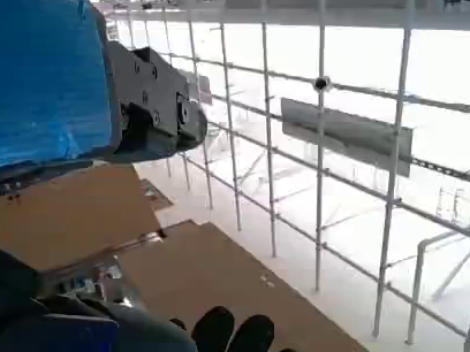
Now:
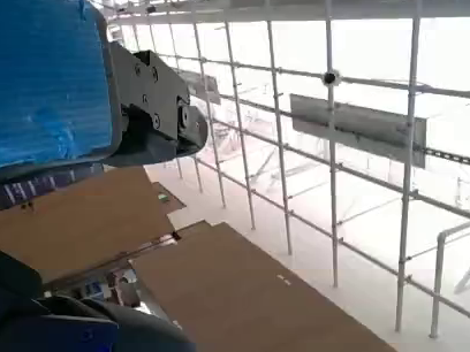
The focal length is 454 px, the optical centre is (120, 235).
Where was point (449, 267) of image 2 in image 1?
[428, 275]
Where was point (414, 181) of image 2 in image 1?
[398, 189]
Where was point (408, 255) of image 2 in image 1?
[388, 262]
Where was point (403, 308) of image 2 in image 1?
[382, 314]
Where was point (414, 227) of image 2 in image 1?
[395, 234]
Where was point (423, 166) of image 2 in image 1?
[407, 175]
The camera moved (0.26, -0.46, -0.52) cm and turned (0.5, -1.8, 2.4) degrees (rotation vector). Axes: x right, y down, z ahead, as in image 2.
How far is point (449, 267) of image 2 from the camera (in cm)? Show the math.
Match in image 1: (428, 275)
Lens distortion: too large to triangulate
Depth: about 297.9 cm
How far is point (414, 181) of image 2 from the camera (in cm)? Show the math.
Match in image 1: (398, 189)
Lens distortion: small
Corrected for the turn = (398, 189) rotated by (-0.5, 1.8, -2.4) degrees = (416, 180)
Shift in x = 416 - 414 = 2 px, too small to triangulate
Depth: about 317.2 cm
